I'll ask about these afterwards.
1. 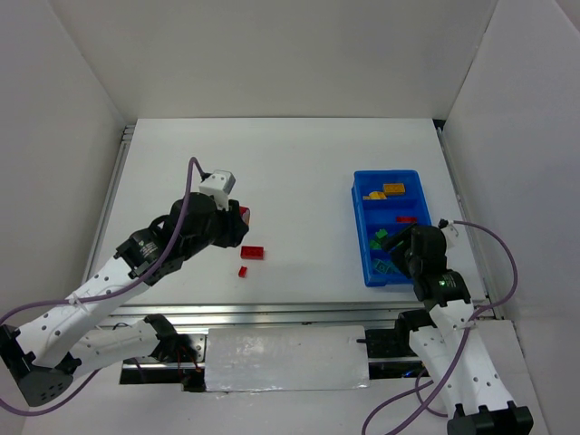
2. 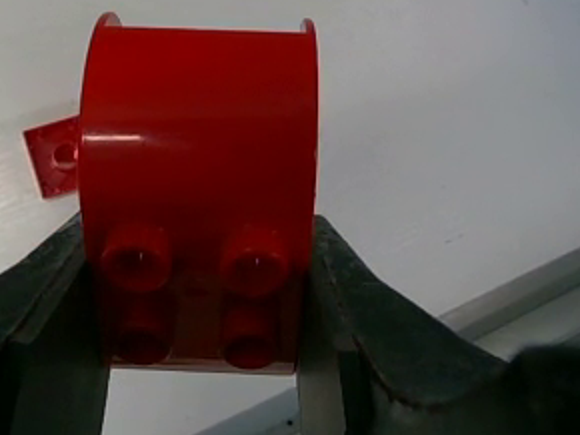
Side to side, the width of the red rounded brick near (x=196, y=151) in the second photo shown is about 3 cm.
